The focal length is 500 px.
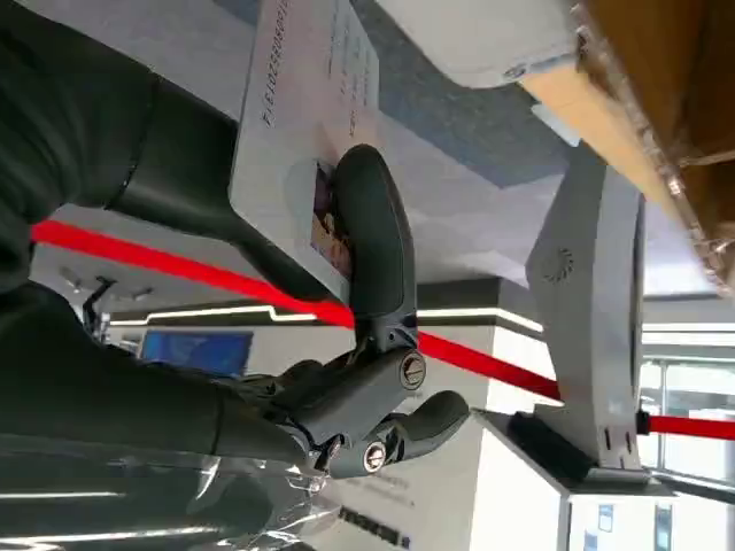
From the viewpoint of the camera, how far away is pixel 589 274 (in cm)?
121.2

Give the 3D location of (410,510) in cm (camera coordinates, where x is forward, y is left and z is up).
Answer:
(328.8, -28.8, -157.0)

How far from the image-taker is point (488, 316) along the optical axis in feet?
10.718

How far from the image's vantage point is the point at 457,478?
3.097 m

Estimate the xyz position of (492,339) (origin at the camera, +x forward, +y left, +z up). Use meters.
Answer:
(3.187, -0.804, -0.412)

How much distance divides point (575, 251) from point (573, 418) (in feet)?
1.363

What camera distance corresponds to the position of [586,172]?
4.319 ft

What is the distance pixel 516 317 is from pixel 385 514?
164.6cm

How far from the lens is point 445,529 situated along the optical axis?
304.6cm

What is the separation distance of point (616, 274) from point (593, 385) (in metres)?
0.325

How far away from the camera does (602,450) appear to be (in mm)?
1083

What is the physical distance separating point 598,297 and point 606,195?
27.8 cm

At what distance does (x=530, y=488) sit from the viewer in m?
3.305

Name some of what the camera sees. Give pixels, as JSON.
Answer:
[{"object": "card", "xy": [299, 137]}]

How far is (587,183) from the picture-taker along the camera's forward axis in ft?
4.269
